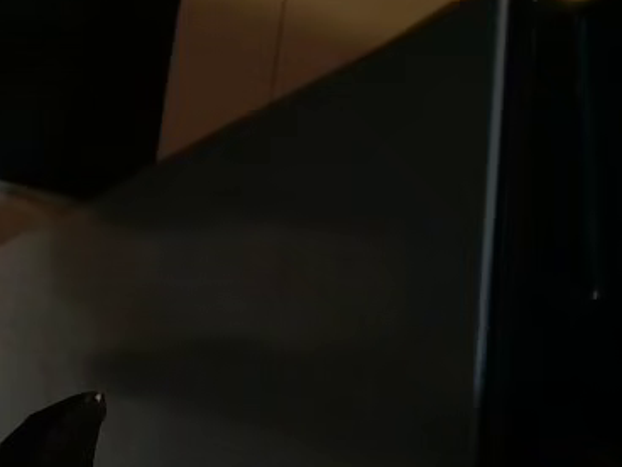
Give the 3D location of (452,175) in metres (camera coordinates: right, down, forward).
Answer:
(0.031, -0.013, 0.159)

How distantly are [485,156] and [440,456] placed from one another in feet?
0.210

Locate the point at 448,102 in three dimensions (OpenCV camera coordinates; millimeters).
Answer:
(31, -30, 165)

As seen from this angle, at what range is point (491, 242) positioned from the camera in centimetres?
14.6

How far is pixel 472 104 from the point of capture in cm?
16.0

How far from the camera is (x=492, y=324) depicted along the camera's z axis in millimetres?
142

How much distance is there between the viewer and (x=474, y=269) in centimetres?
14.6

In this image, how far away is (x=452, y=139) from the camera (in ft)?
0.530

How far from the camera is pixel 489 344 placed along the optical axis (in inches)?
5.50

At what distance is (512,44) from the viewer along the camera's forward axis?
0.520 feet

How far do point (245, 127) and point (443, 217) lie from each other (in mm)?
87

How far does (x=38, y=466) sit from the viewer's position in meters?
0.085

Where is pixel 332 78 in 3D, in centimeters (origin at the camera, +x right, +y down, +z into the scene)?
(0.5, -4.1, 18.8)

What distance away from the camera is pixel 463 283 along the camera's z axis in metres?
0.147

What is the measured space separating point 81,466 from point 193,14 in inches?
37.27
